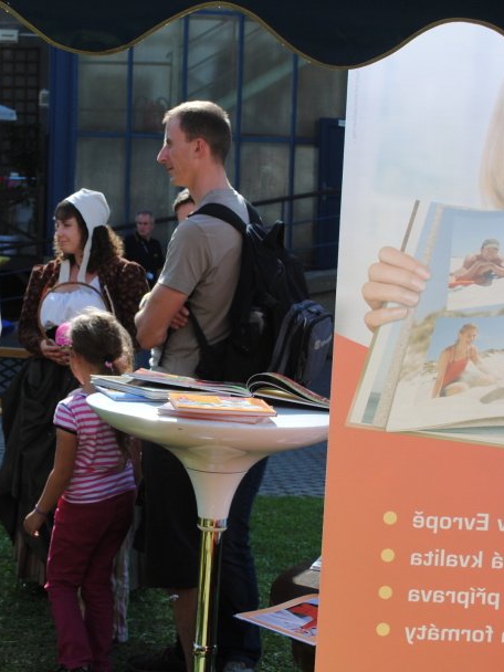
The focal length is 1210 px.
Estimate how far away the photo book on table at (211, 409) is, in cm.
299.0
